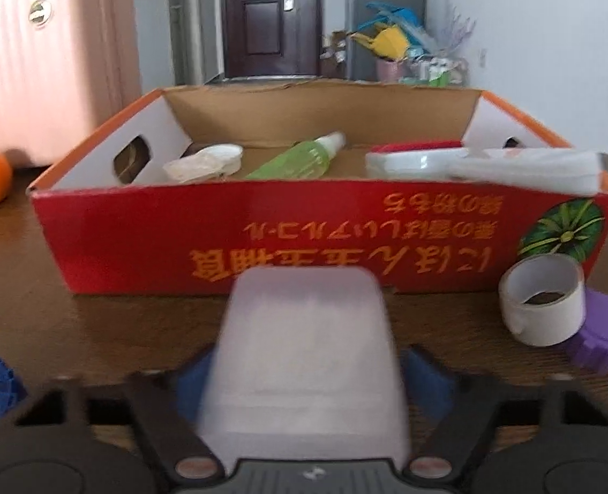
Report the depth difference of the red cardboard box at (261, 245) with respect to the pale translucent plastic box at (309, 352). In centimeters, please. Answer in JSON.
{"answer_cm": 6.9}

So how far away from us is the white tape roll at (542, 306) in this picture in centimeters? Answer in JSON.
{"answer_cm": 15.7}

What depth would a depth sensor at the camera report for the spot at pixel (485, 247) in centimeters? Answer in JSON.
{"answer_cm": 19.0}

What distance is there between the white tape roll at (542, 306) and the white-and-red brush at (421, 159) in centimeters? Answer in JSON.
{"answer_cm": 10.3}

